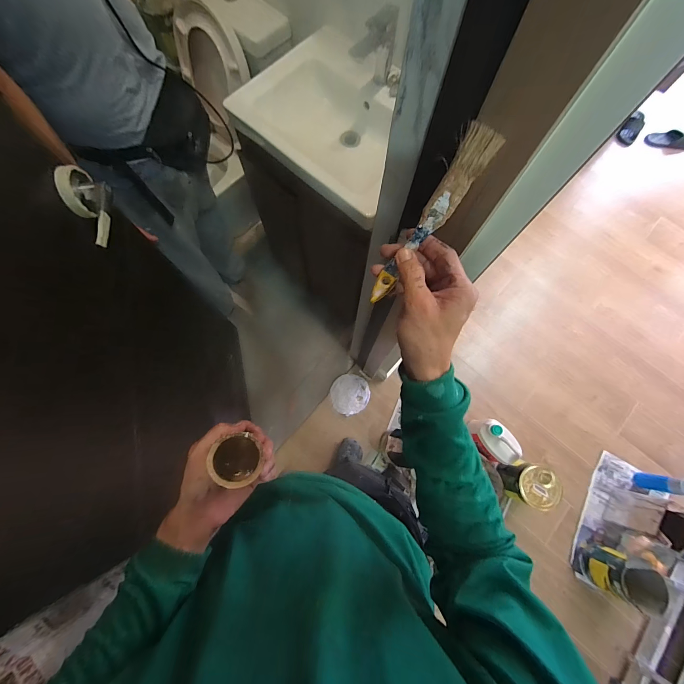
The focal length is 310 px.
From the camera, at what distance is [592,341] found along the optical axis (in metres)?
1.687

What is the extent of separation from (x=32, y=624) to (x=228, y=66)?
1.498 m

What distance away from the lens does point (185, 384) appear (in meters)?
0.855

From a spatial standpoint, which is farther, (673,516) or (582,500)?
(582,500)

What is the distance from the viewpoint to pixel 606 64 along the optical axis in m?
0.230

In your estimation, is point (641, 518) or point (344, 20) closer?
point (344, 20)

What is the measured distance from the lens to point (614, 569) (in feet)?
4.032

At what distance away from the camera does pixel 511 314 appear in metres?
1.589

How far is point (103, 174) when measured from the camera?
30.73 inches

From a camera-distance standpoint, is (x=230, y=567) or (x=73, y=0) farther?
(x=73, y=0)

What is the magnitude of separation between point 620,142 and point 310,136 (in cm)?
220.9

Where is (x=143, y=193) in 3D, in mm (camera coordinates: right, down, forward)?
(-536, -400, 849)

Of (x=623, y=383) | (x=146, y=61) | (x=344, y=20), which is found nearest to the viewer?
(x=146, y=61)

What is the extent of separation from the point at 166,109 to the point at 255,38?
55.2 centimetres

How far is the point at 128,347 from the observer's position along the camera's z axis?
2.090 ft

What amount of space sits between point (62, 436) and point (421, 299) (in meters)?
0.596

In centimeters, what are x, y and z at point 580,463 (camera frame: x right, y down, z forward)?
(109.8, 55.7, 144.6)

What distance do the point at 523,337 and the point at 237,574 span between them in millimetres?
1688

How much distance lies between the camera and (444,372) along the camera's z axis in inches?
11.84

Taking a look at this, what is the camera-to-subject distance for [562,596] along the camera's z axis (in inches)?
51.88

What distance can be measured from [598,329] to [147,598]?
7.032 ft

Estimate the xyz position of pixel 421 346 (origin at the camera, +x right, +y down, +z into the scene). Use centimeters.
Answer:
(7.3, 0.4, 28.9)

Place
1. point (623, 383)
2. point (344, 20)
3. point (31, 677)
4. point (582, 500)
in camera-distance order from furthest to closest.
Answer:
point (623, 383), point (582, 500), point (344, 20), point (31, 677)
